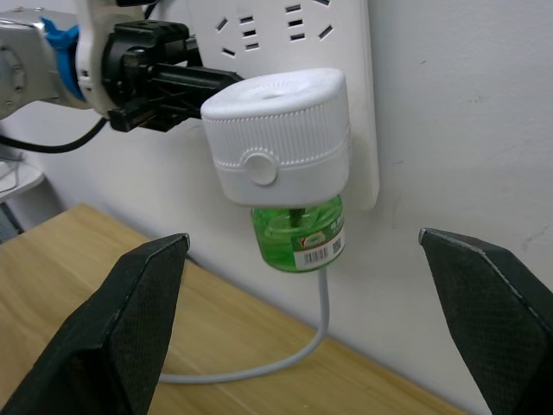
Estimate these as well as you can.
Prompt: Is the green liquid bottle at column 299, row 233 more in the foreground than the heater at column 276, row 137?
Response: No.

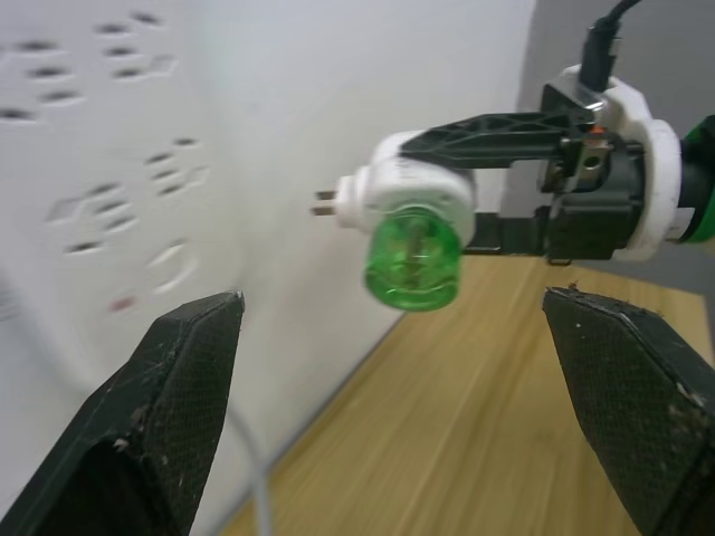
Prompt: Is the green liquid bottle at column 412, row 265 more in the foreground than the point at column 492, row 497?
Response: Yes.

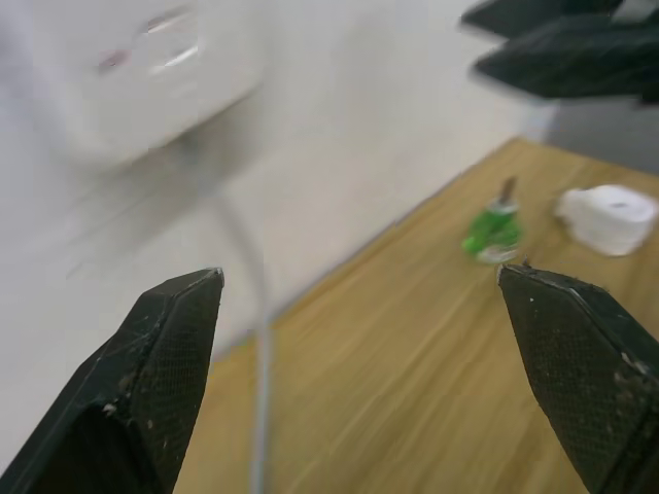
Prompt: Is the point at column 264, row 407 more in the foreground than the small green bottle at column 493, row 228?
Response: Yes.

